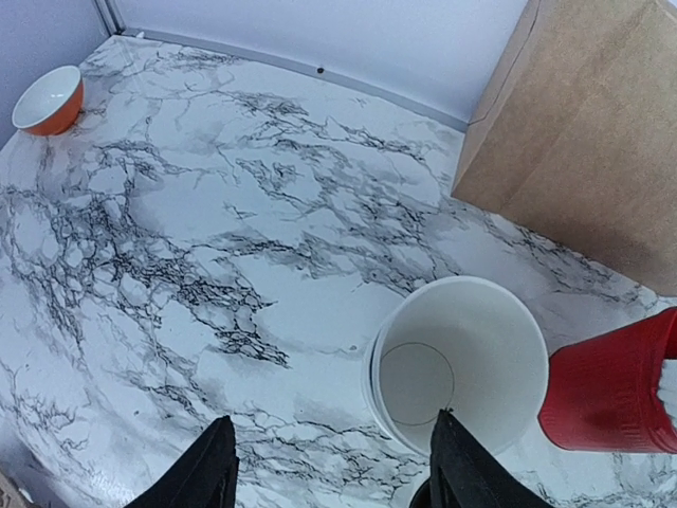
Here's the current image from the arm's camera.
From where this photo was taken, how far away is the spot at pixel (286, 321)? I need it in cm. 30.7cm.
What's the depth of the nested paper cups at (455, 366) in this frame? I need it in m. 0.247m.
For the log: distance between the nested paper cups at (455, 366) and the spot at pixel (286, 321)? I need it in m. 0.144m.
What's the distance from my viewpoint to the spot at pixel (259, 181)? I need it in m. 0.364m.
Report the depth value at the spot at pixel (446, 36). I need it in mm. 335mm.
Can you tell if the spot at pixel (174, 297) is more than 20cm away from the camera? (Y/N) Y.
